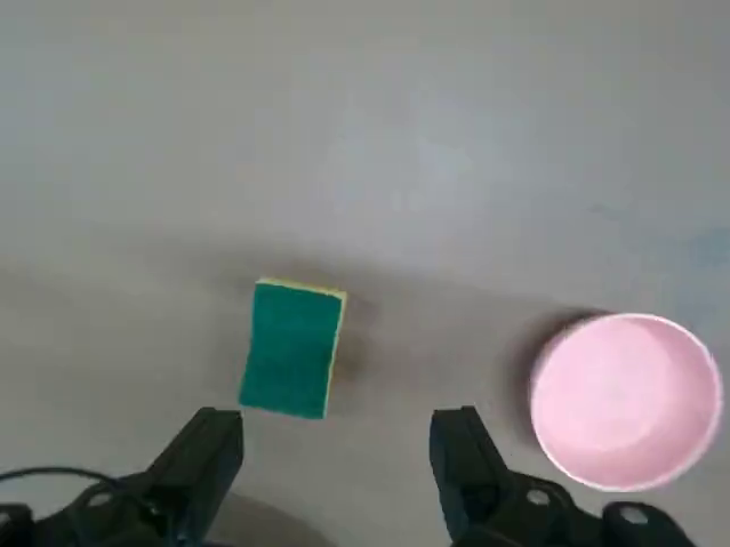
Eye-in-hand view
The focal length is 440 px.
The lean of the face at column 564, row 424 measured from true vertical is 72 degrees.
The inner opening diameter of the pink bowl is 12 centimeters.
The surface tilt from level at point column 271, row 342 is 2 degrees.
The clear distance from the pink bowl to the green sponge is 15 centimeters.
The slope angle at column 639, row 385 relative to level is 10 degrees.
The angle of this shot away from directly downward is 7 degrees.
